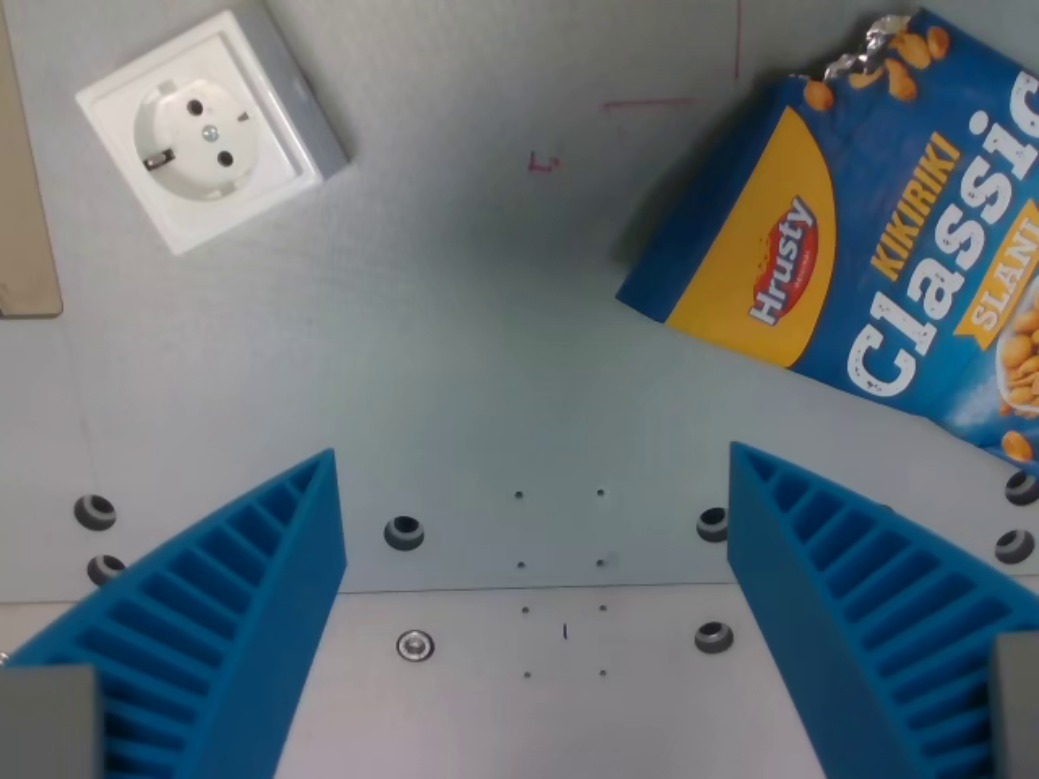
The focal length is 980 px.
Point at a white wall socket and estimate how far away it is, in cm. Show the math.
Location: (215, 130)
Opposite edges: (126, 178), (303, 79)
Apparent size = sqrt((303 - 126)^2 + (178 - 79)^2) = 203 px
True size ≈ 7.1 cm
Distance from the camera = focal length * true size / apparent size = 980 * 7.1 / 203 = 34.3 cm
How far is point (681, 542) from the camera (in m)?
0.451
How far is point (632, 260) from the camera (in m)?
0.394
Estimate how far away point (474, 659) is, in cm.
47.6
